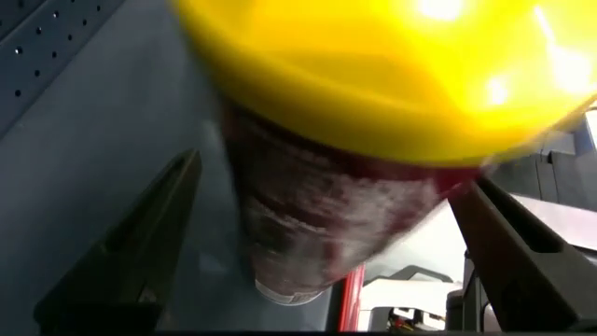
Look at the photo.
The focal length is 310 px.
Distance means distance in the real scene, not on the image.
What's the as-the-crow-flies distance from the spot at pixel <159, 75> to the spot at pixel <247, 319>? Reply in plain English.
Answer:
Roughly 24.7 cm in a straight line.
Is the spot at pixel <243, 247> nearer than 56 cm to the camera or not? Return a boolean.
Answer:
true
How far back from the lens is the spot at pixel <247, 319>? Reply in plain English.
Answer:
Depth: 20.3 cm.
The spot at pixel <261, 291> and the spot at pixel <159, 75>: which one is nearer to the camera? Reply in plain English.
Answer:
The spot at pixel <261, 291> is nearer.
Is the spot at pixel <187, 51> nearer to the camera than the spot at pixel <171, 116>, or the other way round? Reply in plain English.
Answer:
Closer: the spot at pixel <171, 116>
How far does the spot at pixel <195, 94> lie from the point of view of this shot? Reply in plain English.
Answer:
Its depth is about 29.7 cm.
